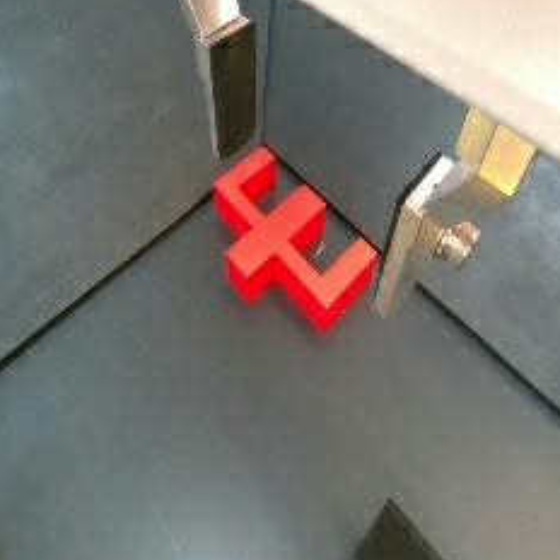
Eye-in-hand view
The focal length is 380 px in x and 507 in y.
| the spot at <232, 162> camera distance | 0.417 meters |
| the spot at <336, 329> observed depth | 0.335 meters |
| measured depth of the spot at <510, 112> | 0.063 meters |
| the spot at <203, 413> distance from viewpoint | 0.299 meters |
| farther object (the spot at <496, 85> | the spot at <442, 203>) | The spot at <442, 203> |
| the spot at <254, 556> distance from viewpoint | 0.253 meters |
